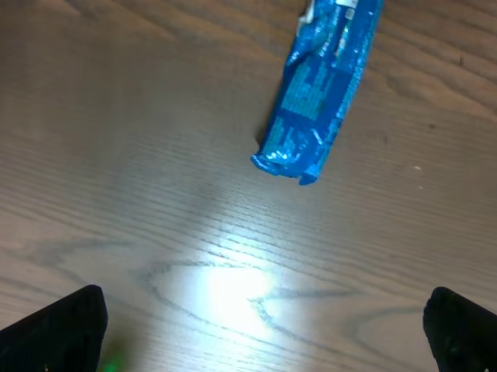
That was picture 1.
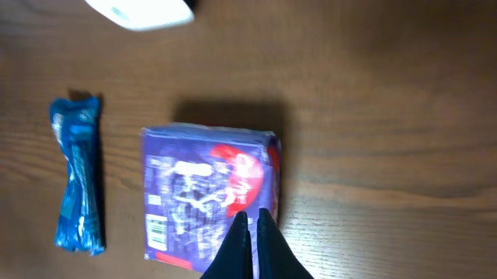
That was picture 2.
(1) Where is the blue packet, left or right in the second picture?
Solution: left
